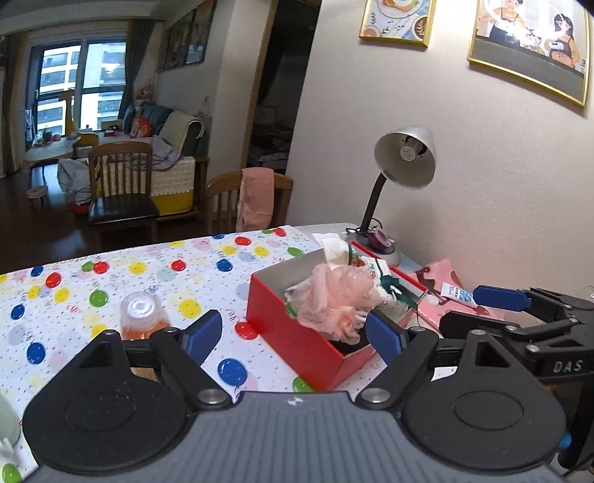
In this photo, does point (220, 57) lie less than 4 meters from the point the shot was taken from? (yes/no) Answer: yes
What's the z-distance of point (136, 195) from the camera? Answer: 1.59 meters
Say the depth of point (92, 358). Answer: 0.07 meters
